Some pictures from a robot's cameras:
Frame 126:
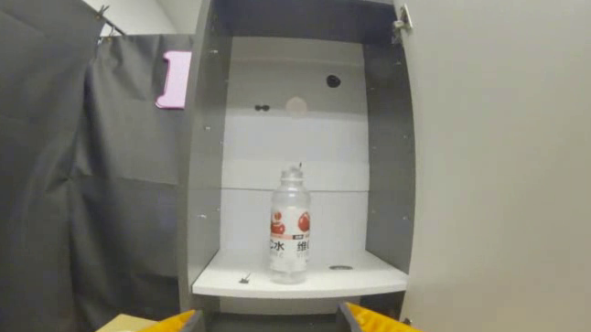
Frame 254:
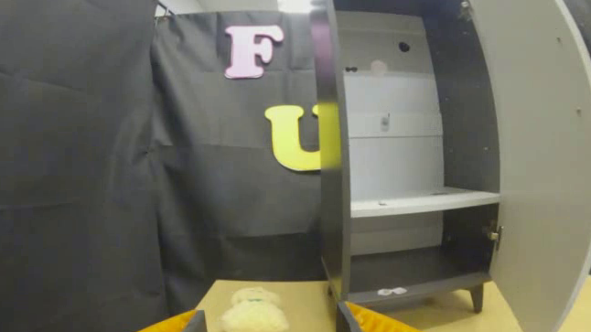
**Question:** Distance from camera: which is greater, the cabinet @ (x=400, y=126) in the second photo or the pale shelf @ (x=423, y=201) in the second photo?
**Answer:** cabinet

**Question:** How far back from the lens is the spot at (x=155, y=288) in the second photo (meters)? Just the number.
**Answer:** 1.043

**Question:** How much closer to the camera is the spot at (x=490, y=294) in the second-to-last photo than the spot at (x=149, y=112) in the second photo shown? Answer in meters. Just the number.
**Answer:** 0.943

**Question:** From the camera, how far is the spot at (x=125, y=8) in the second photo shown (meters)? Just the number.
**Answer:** 1.012

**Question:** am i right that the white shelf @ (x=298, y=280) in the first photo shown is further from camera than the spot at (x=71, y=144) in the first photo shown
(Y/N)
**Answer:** N

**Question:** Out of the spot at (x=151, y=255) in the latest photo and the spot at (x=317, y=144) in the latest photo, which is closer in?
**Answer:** spot at (x=151, y=255) in the latest photo

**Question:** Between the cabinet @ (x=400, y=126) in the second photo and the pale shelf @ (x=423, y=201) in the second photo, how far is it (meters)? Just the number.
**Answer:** 0.343

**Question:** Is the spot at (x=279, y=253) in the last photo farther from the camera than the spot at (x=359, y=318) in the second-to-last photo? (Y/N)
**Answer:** Y

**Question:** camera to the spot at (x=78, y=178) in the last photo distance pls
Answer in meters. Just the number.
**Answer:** 0.757

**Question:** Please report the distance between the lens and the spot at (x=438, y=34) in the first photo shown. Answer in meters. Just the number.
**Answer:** 0.372

